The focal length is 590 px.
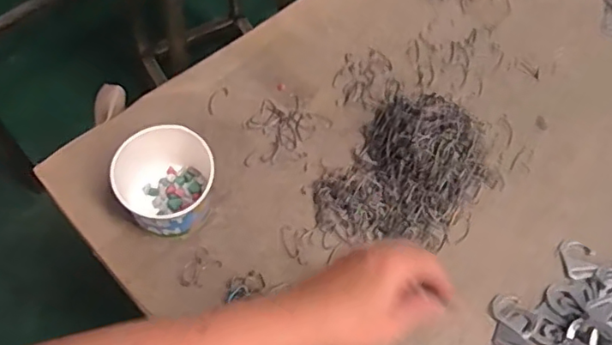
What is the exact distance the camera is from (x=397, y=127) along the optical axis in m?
0.616

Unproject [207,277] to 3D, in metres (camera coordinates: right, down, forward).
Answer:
(-0.095, 0.101, 0.566)

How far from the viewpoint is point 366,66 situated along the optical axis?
0.704 meters

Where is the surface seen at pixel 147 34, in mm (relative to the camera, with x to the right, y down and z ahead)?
(-399, -347, 1478)

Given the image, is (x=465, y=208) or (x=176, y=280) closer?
(x=176, y=280)

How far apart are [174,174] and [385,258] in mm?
292

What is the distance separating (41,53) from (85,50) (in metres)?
0.115

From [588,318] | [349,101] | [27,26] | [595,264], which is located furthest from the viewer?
[27,26]

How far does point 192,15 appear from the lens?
1468mm

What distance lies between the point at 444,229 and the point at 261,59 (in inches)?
11.44

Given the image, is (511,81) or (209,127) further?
(511,81)

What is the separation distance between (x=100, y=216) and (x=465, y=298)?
376 millimetres

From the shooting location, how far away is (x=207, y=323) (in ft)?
1.232

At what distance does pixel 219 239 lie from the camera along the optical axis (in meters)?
0.589

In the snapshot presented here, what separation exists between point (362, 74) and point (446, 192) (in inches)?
7.11

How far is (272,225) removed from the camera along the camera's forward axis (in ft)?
1.974

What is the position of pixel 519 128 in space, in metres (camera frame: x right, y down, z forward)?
(0.246, -0.051, 0.677)

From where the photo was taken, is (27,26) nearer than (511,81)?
No

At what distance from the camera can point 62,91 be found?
5.577 feet

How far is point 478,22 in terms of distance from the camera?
74.7 cm

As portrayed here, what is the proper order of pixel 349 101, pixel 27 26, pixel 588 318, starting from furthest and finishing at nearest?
pixel 27 26, pixel 349 101, pixel 588 318

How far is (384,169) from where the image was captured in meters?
0.629

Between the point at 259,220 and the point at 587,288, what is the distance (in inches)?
13.11
